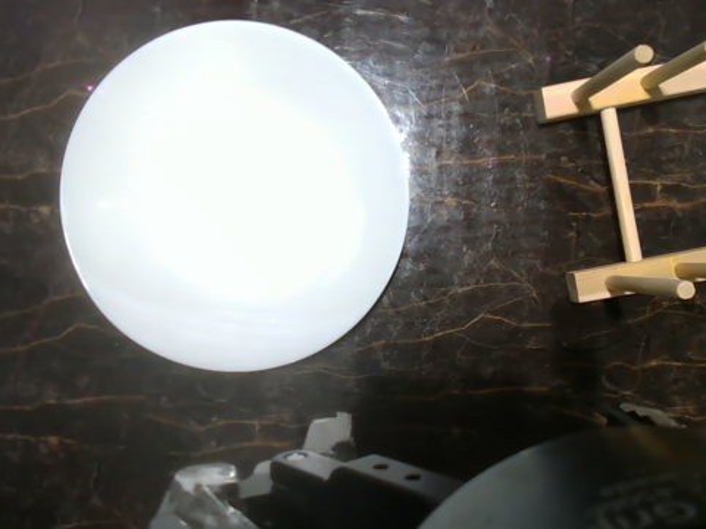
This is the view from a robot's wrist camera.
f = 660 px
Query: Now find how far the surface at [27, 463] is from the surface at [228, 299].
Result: 17 cm.
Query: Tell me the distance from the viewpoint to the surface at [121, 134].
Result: 40 cm.
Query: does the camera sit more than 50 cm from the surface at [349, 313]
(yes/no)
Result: No.
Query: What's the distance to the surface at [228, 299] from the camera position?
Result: 41 cm.
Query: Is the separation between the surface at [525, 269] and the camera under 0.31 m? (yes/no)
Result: No.
